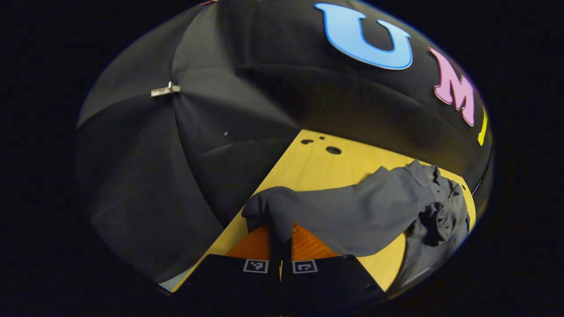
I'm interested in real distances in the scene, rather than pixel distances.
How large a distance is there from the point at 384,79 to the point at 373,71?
1.75 inches

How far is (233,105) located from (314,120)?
31.1 centimetres

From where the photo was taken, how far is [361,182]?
12.07 inches

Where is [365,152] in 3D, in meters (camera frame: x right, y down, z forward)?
(0.302, -0.039, 0.441)

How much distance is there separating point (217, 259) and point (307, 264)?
2.20 inches

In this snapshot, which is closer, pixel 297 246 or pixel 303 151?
pixel 297 246

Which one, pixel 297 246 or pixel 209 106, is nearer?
pixel 297 246

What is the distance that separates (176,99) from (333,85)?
52.1 cm

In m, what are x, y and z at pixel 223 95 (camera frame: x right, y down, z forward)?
(-0.205, -0.264, 0.419)

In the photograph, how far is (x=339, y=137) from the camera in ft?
1.756

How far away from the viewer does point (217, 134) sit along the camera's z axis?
18.64 inches

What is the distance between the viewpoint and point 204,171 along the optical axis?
1.649 ft

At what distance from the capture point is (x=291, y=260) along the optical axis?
7.2cm

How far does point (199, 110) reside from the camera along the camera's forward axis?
1.325 feet

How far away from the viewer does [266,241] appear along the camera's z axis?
10.0cm

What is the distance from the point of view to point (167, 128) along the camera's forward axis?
1.132 ft

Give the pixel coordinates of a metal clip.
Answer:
(165, 90)

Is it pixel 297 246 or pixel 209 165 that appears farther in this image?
pixel 209 165
